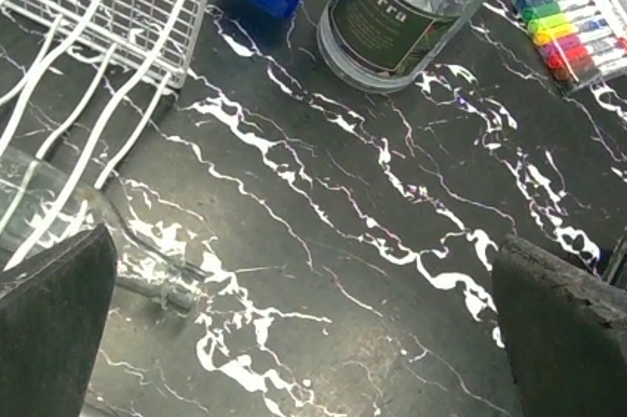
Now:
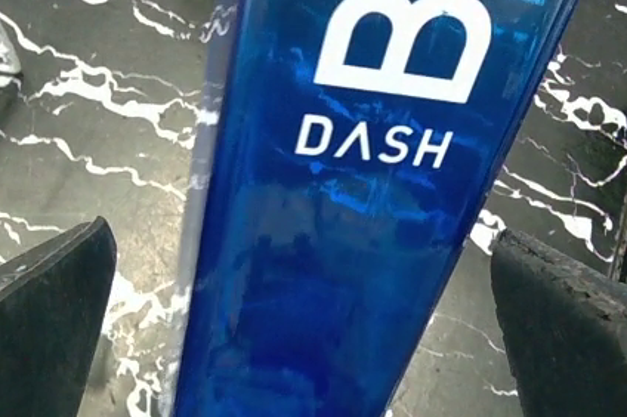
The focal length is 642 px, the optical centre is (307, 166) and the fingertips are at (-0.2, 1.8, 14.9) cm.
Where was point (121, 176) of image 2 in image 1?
[231, 183]
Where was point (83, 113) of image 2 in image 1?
[215, 131]
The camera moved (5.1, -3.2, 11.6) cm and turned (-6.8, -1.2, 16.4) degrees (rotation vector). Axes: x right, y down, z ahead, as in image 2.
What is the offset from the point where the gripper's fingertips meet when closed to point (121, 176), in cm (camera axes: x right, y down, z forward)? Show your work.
In image 1: (231, 183)
Lens distortion: small
Corrected for the turn = (231, 183) rotated by (6.8, 1.2, -16.4) degrees = (241, 127)
Disparity in x = 241 - 121 = 120 px
Pixels from centre = 241 - 307 = -66 px
Depth = (focal length * move right - pixels from centre * move ahead) / disparity = (642 * 5.1 - (-66) * 11.6) / 120 = (3274.2 - (-765.6)) / 120 = 4039.8 / 120 = 33.7 cm
Right of the camera = (x - centre x) * depth / focal length = (121 - 307) * 33.7 / 642 = -9.8 cm
Down from the camera = (y - centre y) * depth / focal length = (176 - 166) * 33.7 / 642 = 0.5 cm
Offset = (right, down, depth) - fingertips = (-9.8, 0.5, 33.7) - (-0.2, 1.8, 14.9) = (-9.6, -1.3, 18.8) cm
Between the fingers? no
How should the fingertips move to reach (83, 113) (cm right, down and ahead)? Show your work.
In image 1: (215, 131)
Lens distortion: small
Corrected for the turn = (215, 131) rotated by (6.8, 1.2, -16.4) degrees = (210, 81)
Disparity in x = 210 - 83 = 127 px
Pixels from centre = 210 - 307 = -97 px
Depth = (focal length * move right - pixels from centre * move ahead) / disparity = (642 * 5.1 - (-97) * 11.6) / 127 = (3274.2 - (-1125.2)) / 127 = 4399.4 / 127 = 34.6 cm
Right of the camera = (x - centre x) * depth / focal length = (83 - 307) * 34.6 / 642 = -12.1 cm
Down from the camera = (y - centre y) * depth / focal length = (113 - 166) * 34.6 / 642 = -2.9 cm
Offset = (right, down, depth) - fingertips = (-12.1, -2.9, 34.6) - (-0.2, 1.8, 14.9) = (-11.9, -4.7, 19.7) cm
Between the fingers? no
